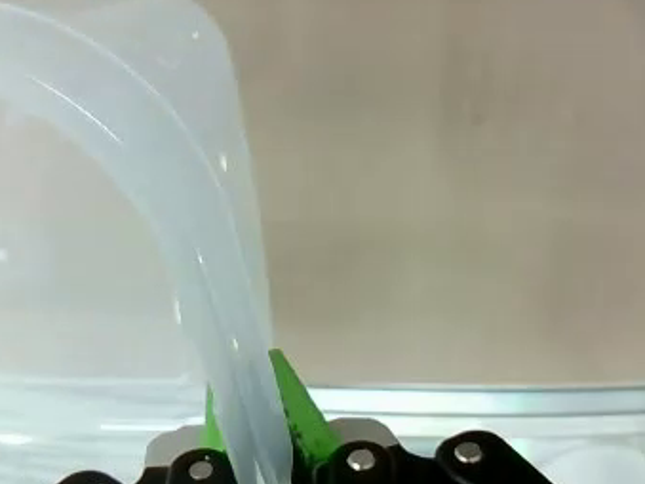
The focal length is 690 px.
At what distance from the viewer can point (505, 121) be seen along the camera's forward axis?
0.301 meters

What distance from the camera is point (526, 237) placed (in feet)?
1.084

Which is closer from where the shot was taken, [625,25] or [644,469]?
[625,25]

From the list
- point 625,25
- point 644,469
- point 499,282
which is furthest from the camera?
point 644,469

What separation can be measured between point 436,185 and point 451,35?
0.072 m

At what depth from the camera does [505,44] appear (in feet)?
0.929

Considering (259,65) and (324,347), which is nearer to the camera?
(259,65)

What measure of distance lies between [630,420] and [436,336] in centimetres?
30.8

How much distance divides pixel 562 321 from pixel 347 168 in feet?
0.472

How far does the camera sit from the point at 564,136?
302mm

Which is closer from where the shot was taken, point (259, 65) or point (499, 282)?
point (259, 65)

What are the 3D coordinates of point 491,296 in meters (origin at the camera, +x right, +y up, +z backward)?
(0.088, -0.028, -0.350)

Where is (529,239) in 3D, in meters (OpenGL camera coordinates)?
(0.103, 0.001, -0.331)

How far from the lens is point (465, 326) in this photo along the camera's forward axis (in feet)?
1.185

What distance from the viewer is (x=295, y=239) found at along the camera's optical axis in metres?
0.342

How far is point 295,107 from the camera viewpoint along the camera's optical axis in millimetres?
307

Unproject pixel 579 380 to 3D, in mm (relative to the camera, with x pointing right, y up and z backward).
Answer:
(149, -79, -374)

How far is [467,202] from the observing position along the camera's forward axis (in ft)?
1.063

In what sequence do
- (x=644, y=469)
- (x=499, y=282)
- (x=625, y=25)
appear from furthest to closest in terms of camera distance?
(x=644, y=469), (x=499, y=282), (x=625, y=25)

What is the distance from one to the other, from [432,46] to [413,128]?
0.039 m

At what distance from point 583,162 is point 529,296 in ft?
0.253

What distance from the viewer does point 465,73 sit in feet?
0.957

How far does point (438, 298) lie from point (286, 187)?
98mm
